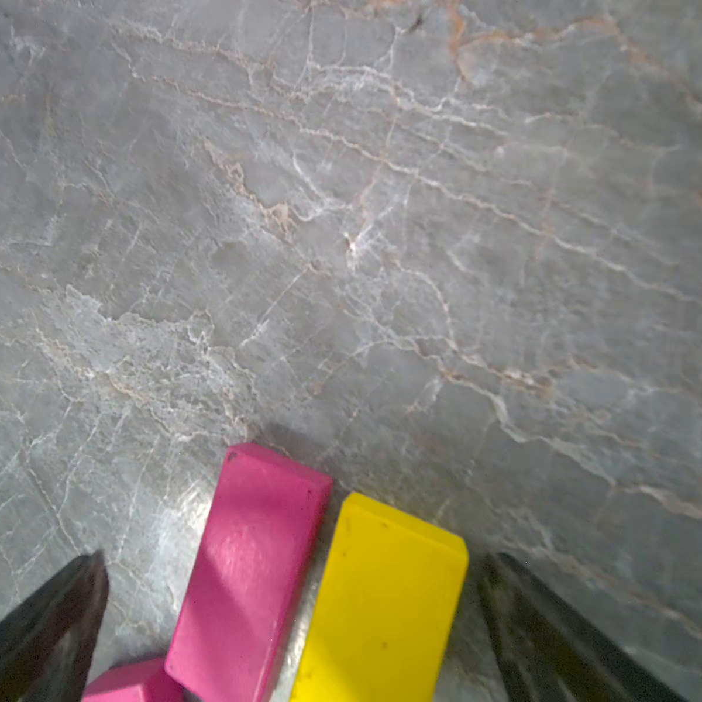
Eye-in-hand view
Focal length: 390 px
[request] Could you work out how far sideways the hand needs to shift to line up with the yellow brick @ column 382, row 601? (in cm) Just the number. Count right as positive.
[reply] +2.0
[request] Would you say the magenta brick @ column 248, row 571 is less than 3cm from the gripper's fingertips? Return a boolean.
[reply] True
